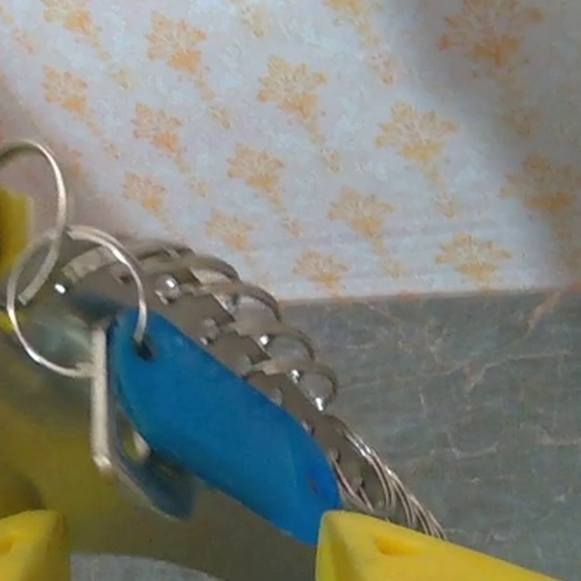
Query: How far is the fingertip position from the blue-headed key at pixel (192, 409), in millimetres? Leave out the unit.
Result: 21
